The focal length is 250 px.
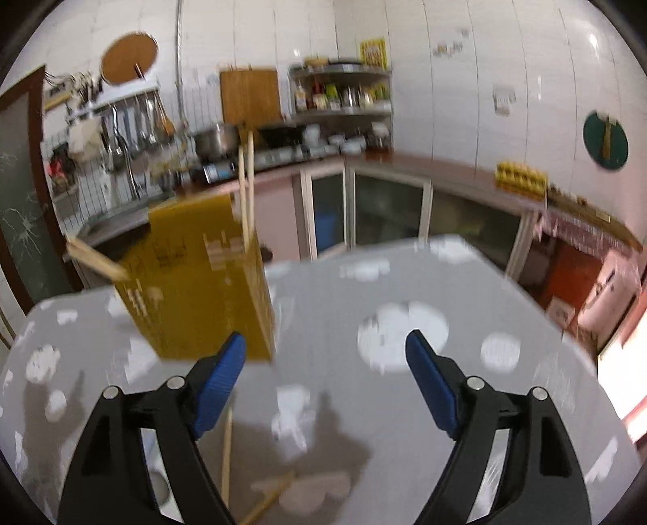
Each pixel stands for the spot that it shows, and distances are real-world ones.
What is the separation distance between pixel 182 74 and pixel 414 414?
70.02 inches

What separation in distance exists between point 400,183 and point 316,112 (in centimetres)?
86.0

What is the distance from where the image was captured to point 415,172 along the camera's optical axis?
1.078 meters

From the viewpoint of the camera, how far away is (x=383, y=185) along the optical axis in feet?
4.221

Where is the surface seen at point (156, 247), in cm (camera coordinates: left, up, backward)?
(19.8, 2.1, -24.6)

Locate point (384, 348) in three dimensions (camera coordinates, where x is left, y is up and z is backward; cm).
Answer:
(-6.6, -9.2, -26.0)

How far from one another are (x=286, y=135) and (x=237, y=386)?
1.340 m

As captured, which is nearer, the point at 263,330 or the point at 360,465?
the point at 360,465

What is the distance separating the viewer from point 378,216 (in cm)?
143.3

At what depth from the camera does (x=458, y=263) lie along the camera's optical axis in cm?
39.0

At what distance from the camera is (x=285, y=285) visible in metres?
0.361

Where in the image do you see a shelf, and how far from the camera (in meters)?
(344,105), 1.501 meters

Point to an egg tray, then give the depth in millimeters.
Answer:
(522,180), 893 millimeters

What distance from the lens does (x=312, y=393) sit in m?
0.219

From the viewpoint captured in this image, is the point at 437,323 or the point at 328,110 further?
the point at 328,110

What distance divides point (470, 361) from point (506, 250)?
0.960 metres

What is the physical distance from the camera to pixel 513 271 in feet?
2.826

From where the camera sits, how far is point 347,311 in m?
0.311

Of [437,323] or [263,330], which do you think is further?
[437,323]
